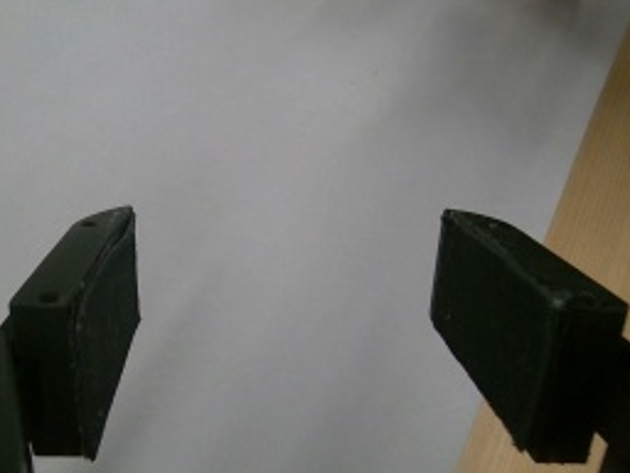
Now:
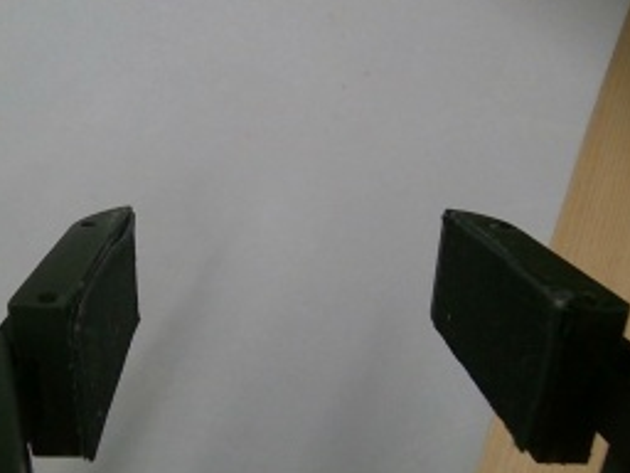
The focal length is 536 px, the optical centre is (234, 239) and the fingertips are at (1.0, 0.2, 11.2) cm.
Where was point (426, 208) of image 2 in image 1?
[426, 209]
